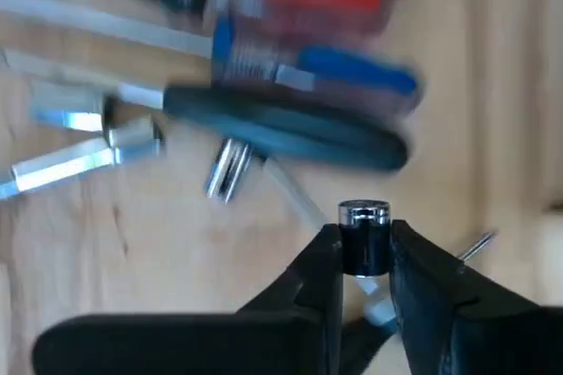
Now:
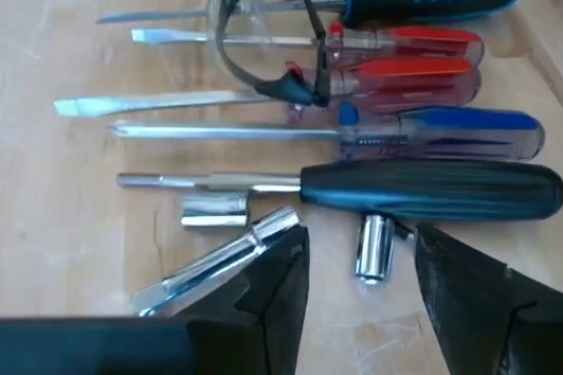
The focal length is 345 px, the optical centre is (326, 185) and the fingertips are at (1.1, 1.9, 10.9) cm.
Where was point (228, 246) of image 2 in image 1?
[83, 143]
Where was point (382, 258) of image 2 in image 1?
[238, 178]
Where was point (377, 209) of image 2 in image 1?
[238, 136]
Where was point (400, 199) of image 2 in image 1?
[259, 134]
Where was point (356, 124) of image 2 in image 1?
[230, 46]
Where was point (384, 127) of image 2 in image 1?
[261, 55]
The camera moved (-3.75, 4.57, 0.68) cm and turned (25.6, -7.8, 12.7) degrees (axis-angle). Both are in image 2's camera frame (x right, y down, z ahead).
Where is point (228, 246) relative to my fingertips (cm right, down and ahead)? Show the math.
Same point in image 1: (83, 143)
Lens distortion: small
Corrected for the turn = (83, 143) rotated by (-25.6, 7.8, -12.7) degrees = (146, 348)
Shift in y = 348 − 246 = 102 px
Pixels from centre = 348 − 185 = 163 px
Depth = (focal length × move down − pixels from centre × move ahead) / shift = (345 × 4.57 − 163 × 0.68) / 102 = (1576.65 − 110.84) / 102 = 1465.81 / 102 = 14.4 cm
Right of the camera = (x − centre x) × depth / focal length = (228 − 326) × 14.4 / 345 = -4.1 cm
Down from the camera = (y − centre y) × depth / focal length = (246 − 185) × 14.4 / 345 = 2.5 cm
From the fingertips = (right, down, depth) − fingertips = (-4.1, 2.5, 14.4) − (1.1, 1.9, 10.9) = (-5.2, 0.6, 3.5) cm
Between the fingers? no
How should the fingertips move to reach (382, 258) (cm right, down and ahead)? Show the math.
Same point in image 1: (238, 178)
Lens distortion: small
Corrected for the turn = (238, 178) rotated by (-25.6, 7.8, -12.7) degrees = (299, 356)
Shift in y = 356 − 258 = 98 px
Pixels from centre = 356 − 185 = 171 px
Depth = (focal length × move down − pixels from centre × move ahead) / shift = (345 × 4.57 − 171 × 0.68) / 98 = (1576.65 − 116.28) / 98 = 1460.37 / 98 = 14.9 cm
Right of the camera = (x − centre x) × depth / focal length = (382 − 326) × 14.9 / 345 = 2.4 cm
Down from the camera = (y − centre y) × depth / focal length = (258 − 185) × 14.9 / 345 = 3.2 cm
From the fingertips = (right, down, depth) − fingertips = (2.4, 3.2, 14.9) − (1.1, 1.9, 10.9) = (1.3, 1.3, 4.0) cm
Between the fingers? no
